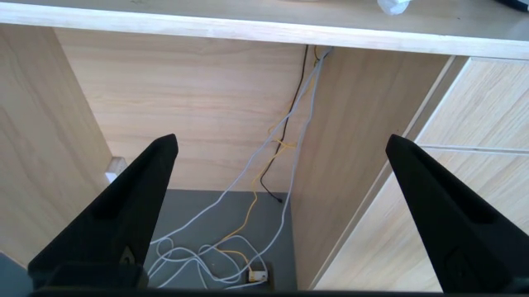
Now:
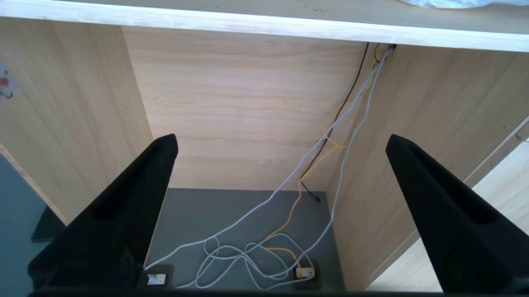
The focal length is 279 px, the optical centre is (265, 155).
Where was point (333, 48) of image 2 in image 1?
[273, 45]
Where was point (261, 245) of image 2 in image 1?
[215, 247]
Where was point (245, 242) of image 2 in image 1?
[200, 244]
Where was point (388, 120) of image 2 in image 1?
[329, 121]
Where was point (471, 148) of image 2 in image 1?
[377, 151]
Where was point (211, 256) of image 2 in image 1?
[162, 258]
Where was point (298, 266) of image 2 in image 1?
[250, 270]
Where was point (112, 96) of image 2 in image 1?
[38, 93]
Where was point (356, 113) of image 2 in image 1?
[307, 113]
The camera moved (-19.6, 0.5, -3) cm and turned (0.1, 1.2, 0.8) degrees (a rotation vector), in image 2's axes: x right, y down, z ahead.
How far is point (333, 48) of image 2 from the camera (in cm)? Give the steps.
Match in image 1: (273, 45)
Lens distortion: small
Without the rotation = (273, 45) rotated by (-0.1, -1.2, -0.8) degrees = (266, 46)
Parallax in x = 266 − 333 = -67 px
Pixels from centre = 266 − 265 = 1 px
Depth = (focal length × move right − pixels from centre × move ahead) / parallax = (279 × (-19.6) − 1 × (-3)) / (-67) = (-5468.4 − (-3)) / (-67) = -5465.4 / (-67) = 81.6 cm
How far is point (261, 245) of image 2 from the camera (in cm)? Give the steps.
Match in image 1: (215, 247)
Lens distortion: small
Without the rotation = (215, 247) rotated by (-0.1, -1.2, -0.8) degrees = (210, 249)
Parallax in x = 210 − 261 = -51 px
Pixels from centre = 210 − 265 = -55 px
Depth = (focal length × move right − pixels from centre × move ahead) / parallax = (279 × (-19.6) − (-55) × (-3)) / (-51) = (-5468.4 − 165) / (-51) = -5633.4 / (-51) = 110.5 cm
